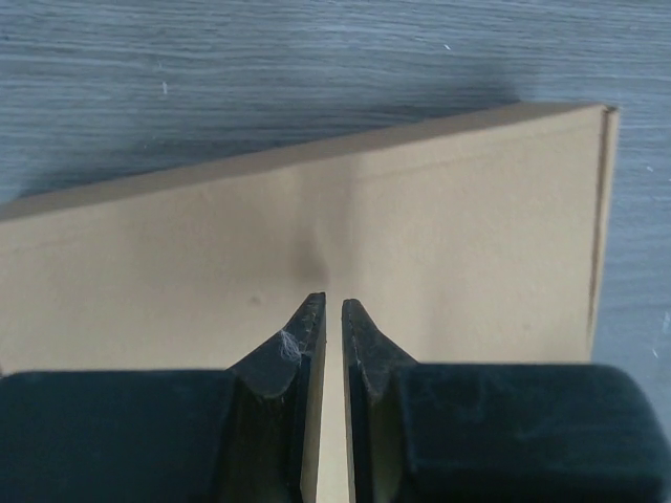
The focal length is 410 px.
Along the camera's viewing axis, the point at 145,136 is 19 centimeters out.
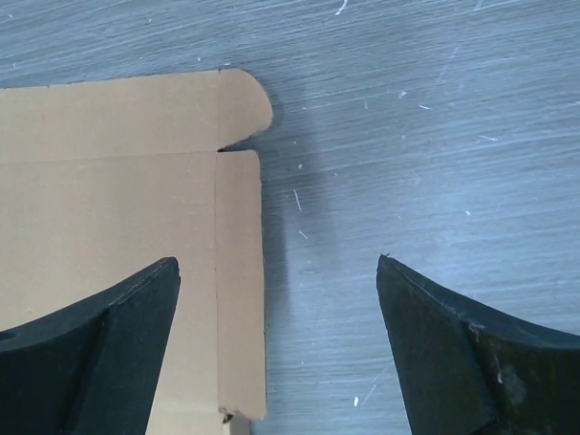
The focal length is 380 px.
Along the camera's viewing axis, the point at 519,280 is 28 centimeters out.
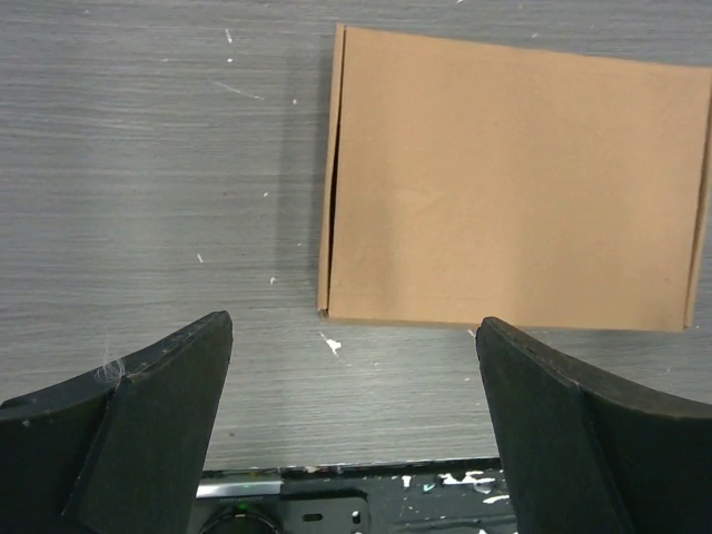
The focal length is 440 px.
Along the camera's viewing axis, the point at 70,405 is 7 centimeters out.
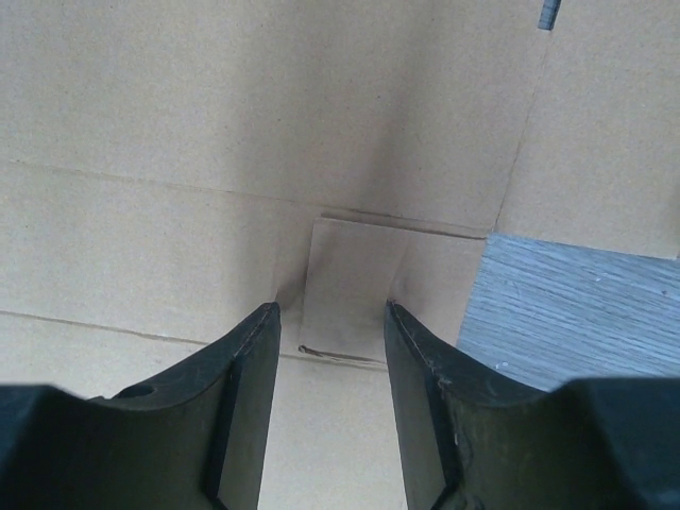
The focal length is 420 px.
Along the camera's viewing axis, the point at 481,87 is 12 centimeters out.
